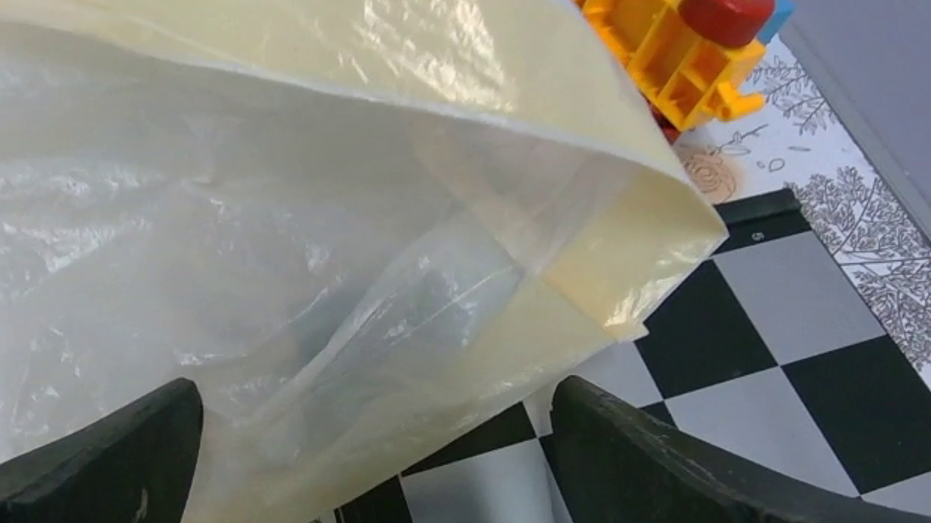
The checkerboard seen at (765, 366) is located 11 cm from the end effector's fingertips.
